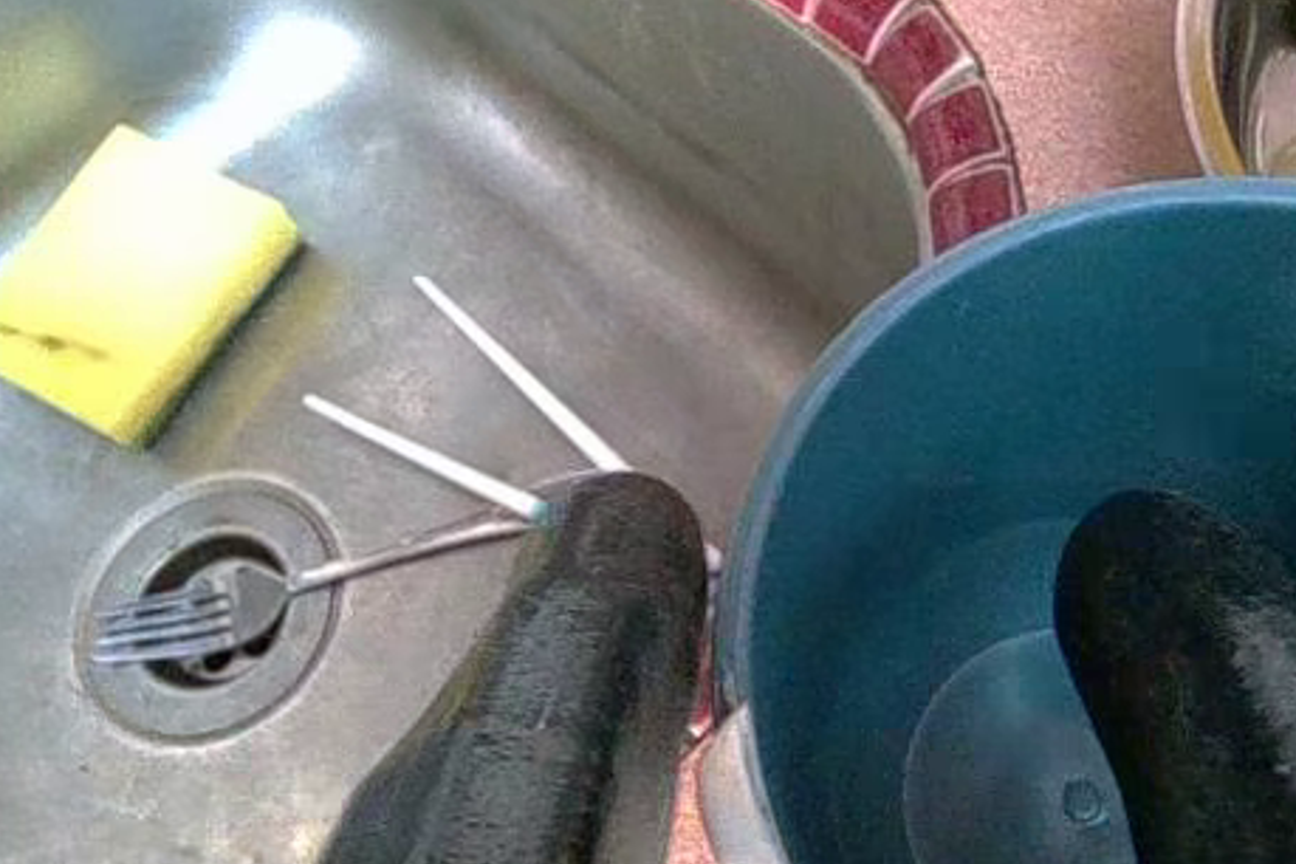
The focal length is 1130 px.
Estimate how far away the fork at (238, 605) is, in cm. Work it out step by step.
Real size ≈ 13.9 cm
Endpoints: (90, 655), (502, 517)
Size in pixels = √((502 − 90)² + (655 − 517)²) = 434 px
Depth = focal length × real size / size in pixels = 1130 × 13.9 / 434 = 36.2 cm
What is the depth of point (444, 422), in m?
0.37
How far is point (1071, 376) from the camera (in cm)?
11.1
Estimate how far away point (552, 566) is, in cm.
8.4
